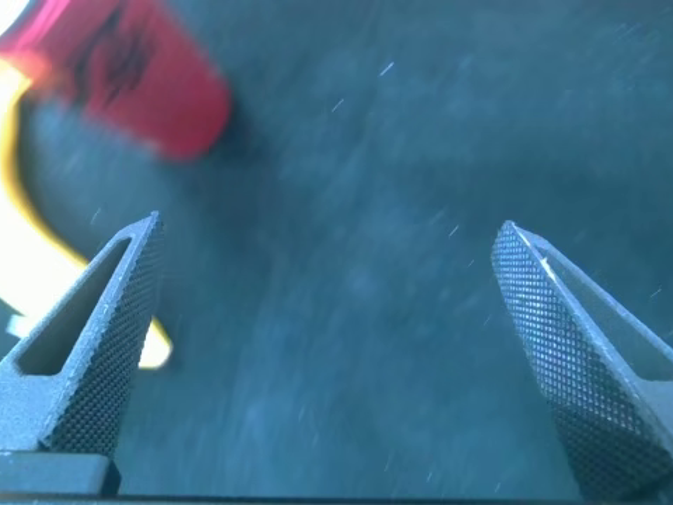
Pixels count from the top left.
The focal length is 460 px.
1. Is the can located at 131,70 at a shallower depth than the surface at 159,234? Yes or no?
No.
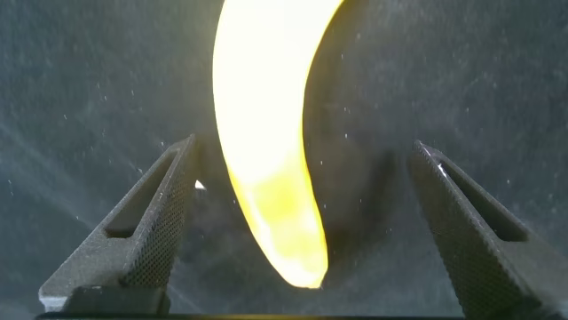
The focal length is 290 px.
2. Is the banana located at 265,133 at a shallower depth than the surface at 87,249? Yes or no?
No.
